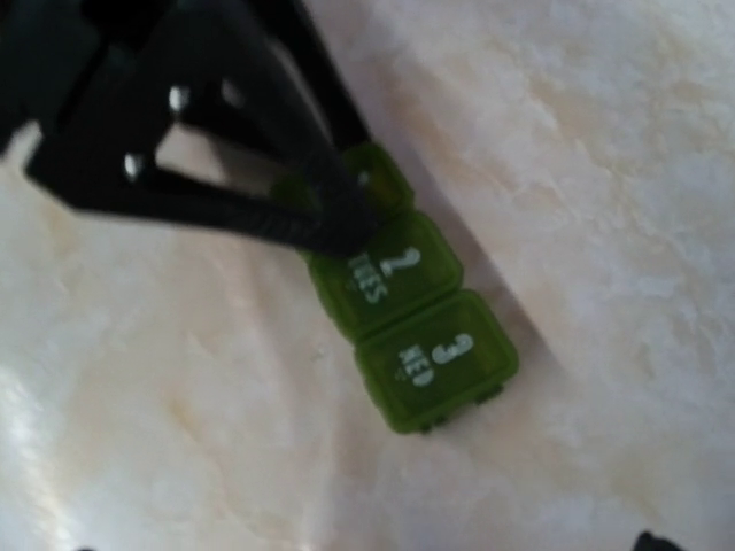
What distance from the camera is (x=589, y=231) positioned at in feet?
0.65

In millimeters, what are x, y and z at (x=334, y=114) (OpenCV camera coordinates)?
(-9, -54, 191)

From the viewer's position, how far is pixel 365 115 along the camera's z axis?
22.0 centimetres

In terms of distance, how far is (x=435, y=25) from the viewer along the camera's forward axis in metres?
0.24

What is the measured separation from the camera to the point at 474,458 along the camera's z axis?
16.9 cm

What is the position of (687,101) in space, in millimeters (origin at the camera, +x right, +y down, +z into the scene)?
(135, -72, 218)

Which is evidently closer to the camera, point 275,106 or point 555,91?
point 275,106

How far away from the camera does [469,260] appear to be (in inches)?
7.67

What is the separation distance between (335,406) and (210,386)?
0.04 metres

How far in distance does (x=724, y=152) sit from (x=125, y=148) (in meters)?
0.21

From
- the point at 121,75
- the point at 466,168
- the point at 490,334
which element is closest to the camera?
the point at 121,75

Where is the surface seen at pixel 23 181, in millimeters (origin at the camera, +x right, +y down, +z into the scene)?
(-137, -38, 216)

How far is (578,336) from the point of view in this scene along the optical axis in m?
0.18

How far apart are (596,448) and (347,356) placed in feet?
0.27

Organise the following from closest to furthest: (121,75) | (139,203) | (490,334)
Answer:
(121,75) < (139,203) < (490,334)

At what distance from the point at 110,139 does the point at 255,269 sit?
80mm

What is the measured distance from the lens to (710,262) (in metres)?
0.19

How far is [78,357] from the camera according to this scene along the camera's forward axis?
0.611 ft

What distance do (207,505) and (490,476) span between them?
3.36 inches

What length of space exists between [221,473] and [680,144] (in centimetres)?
20.6

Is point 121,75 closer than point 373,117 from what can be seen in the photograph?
Yes

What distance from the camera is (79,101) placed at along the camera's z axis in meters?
0.12
